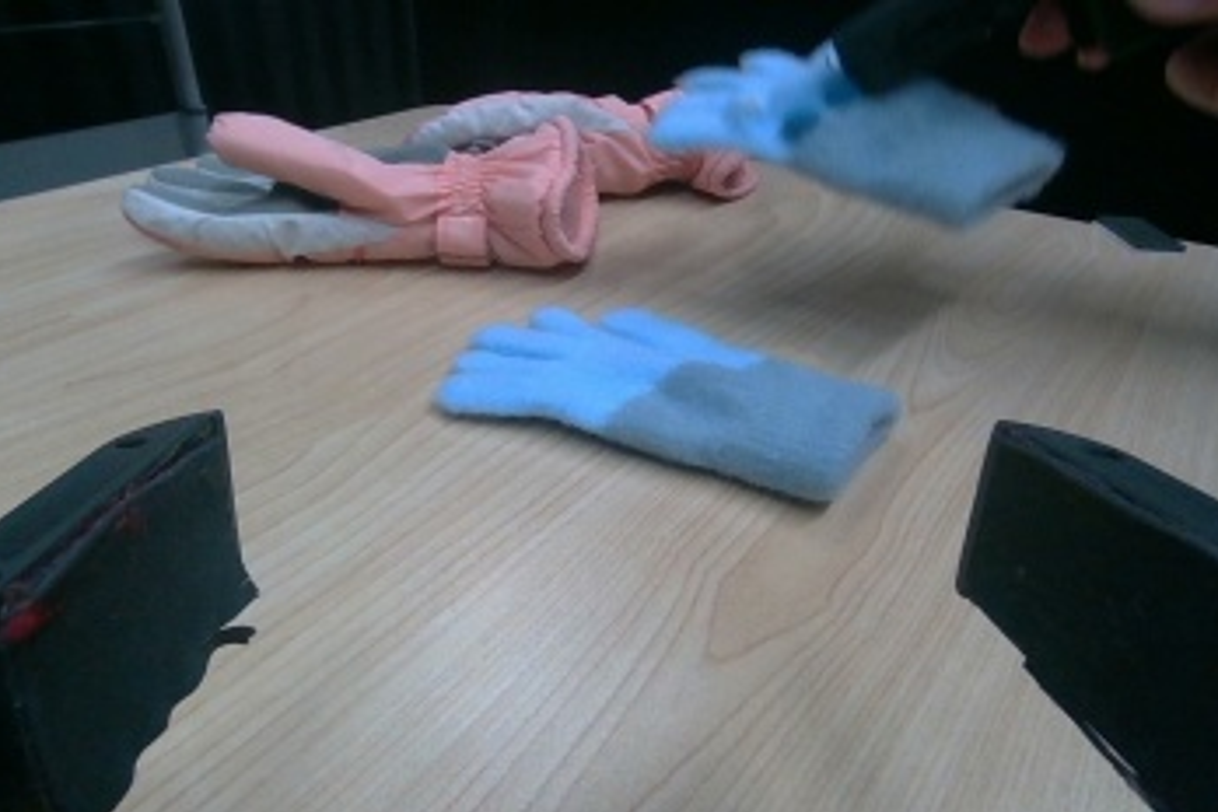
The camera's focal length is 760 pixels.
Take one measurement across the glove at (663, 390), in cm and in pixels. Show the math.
Actual size ≈ 13.3 cm
Edges: (471, 344), (880, 443)
Apparent size = √((880 − 471)² + (443 − 344)²) = 421 px
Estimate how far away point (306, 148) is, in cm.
32.4
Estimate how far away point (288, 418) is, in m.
0.242
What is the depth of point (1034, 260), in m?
0.351
